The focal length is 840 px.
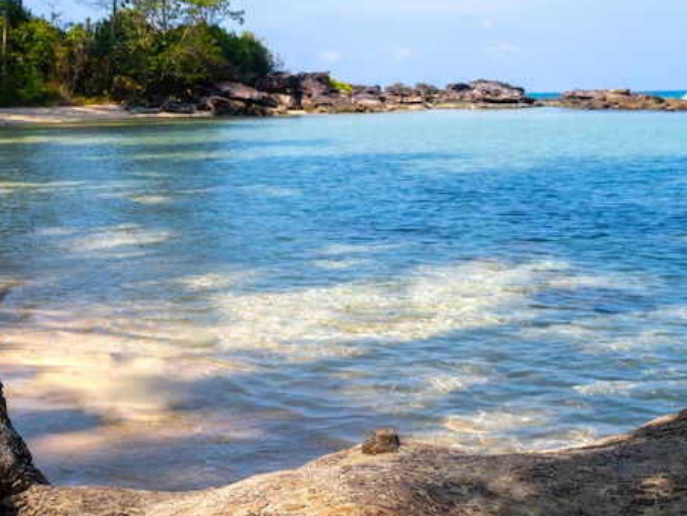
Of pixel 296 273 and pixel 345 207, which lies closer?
pixel 296 273

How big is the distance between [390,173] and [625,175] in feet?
21.4

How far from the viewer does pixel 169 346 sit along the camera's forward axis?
23.1ft

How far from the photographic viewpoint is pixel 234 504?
2.13m

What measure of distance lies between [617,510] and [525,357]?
15.6 ft

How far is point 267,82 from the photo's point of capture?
62.4m

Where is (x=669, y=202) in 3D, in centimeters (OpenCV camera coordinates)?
(686, -116, 1746)

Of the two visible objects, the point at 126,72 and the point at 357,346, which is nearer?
the point at 357,346

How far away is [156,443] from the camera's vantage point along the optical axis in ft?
16.6

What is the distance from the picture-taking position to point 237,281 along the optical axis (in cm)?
979

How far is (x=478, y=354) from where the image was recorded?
6.91 metres

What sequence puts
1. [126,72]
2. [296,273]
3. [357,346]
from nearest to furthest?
[357,346], [296,273], [126,72]

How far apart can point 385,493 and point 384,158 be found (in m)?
26.5

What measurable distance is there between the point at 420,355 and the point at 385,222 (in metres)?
8.24

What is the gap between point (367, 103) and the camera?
222ft

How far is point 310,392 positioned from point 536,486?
3.87 metres

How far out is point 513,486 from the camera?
2.28 m

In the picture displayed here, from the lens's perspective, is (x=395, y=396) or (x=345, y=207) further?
(x=345, y=207)

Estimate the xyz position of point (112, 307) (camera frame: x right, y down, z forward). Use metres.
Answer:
(-2.28, 0.49, 8.35)

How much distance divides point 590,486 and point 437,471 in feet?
1.43

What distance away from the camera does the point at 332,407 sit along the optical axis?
578cm

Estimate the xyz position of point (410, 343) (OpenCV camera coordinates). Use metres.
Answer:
(0.57, 0.74, 7.18)

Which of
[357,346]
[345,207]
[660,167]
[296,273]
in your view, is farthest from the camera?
[660,167]
